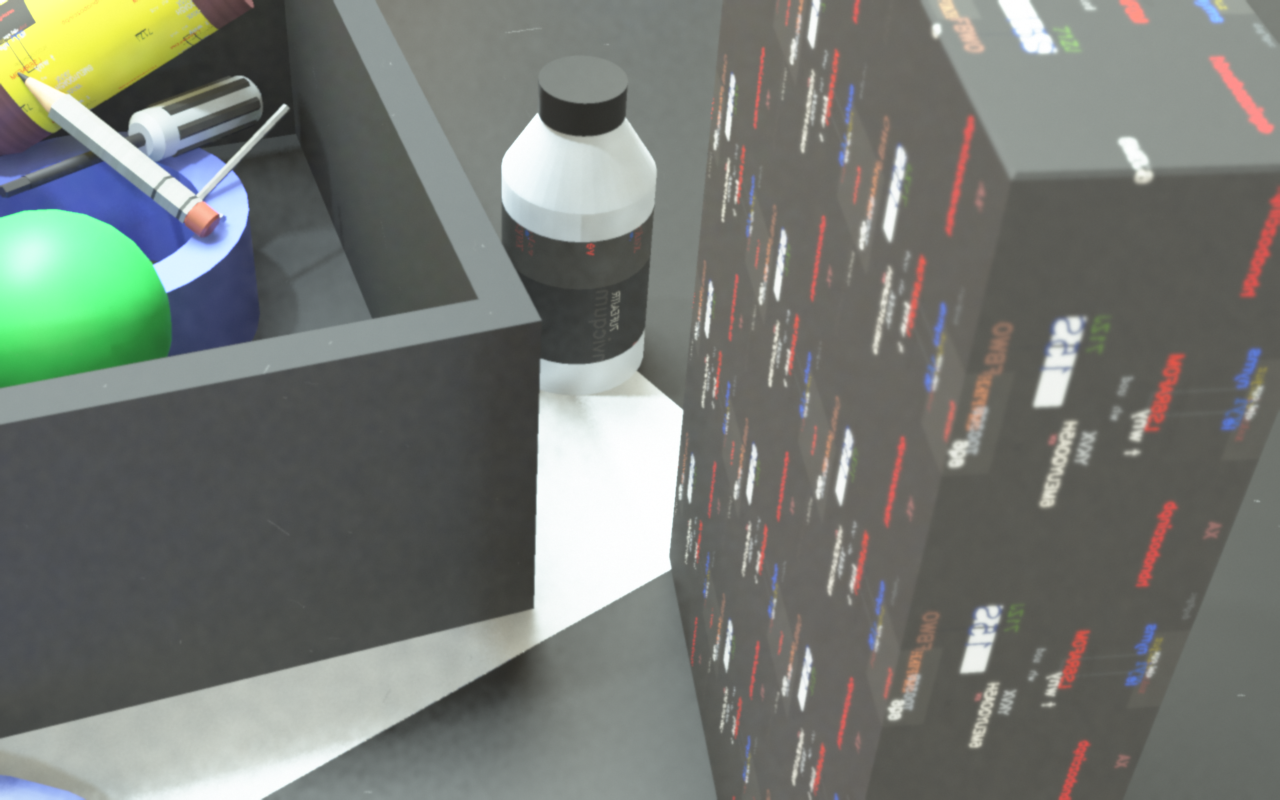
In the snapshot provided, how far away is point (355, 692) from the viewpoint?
1.771 feet

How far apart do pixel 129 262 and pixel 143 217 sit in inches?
5.56

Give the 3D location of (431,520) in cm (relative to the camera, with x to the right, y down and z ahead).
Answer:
(-6.2, 3.6, 52.5)

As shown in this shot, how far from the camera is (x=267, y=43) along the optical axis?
2.382 feet

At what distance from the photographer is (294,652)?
0.541m

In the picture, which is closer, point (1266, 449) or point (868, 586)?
point (868, 586)

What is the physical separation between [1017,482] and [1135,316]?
3.7 cm

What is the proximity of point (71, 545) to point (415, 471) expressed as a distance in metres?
0.096

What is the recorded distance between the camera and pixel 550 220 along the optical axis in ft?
1.958

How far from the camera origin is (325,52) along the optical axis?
649 mm

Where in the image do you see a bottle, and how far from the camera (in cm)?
[582, 225], 59.6 cm

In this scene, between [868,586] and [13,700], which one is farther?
[13,700]

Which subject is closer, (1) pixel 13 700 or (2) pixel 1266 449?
(1) pixel 13 700

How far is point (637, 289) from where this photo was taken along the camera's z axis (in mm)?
630

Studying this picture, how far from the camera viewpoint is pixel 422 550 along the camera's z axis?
53.2 centimetres

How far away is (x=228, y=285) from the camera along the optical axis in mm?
623

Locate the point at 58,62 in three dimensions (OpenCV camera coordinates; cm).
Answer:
(-20.5, -11.9, 62.1)

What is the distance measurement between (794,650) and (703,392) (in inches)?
4.72

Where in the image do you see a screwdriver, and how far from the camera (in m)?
(169, 128), 0.642 m
